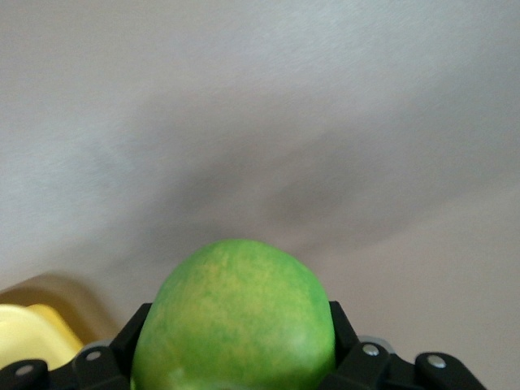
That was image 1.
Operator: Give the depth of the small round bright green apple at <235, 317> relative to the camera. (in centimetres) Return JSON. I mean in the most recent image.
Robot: {"result_cm": 10.3}
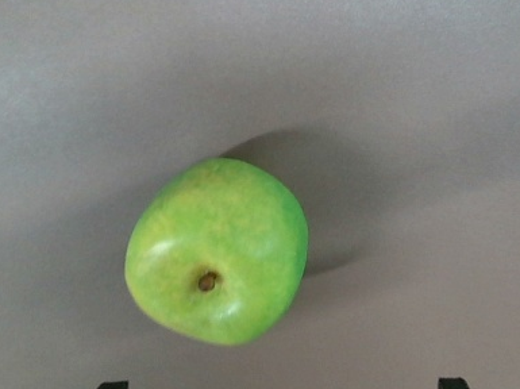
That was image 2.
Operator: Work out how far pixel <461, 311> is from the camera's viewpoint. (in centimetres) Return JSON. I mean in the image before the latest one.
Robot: {"result_cm": 25.5}
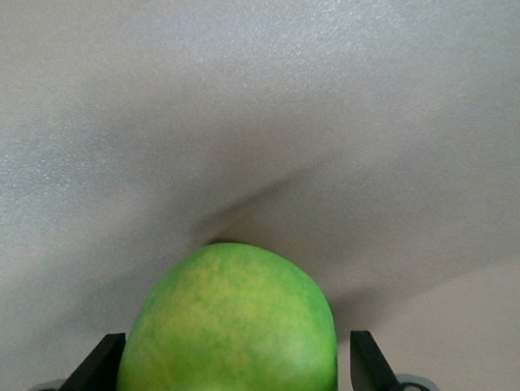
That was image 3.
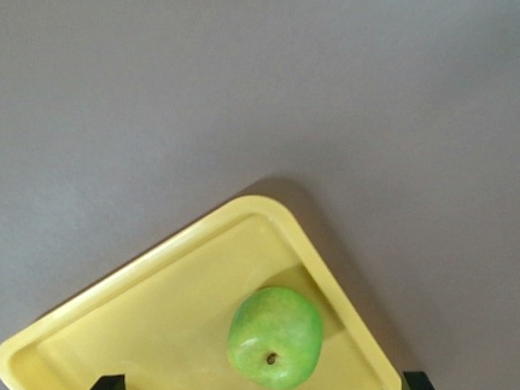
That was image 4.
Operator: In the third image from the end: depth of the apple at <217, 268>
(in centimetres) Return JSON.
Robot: {"result_cm": 21.6}
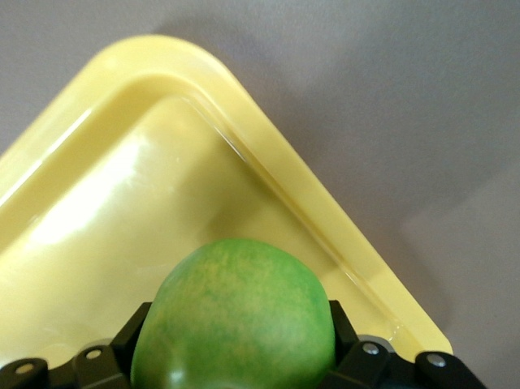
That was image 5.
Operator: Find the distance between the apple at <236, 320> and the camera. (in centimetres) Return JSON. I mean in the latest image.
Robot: {"result_cm": 10.2}
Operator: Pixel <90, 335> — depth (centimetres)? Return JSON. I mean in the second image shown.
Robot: {"result_cm": 31.6}
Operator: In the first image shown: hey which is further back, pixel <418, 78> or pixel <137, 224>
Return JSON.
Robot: {"result": "pixel <137, 224>"}
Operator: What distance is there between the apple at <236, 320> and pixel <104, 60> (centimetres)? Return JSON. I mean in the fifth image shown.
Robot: {"result_cm": 10.0}
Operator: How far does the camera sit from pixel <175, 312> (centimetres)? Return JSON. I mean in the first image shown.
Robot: {"result_cm": 10.8}
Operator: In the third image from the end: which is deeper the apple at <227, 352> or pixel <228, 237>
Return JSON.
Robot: {"result": "pixel <228, 237>"}
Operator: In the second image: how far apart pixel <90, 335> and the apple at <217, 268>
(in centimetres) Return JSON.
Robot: {"result_cm": 13.9}
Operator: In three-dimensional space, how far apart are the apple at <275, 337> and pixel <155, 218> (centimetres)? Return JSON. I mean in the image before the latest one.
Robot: {"result_cm": 15.0}
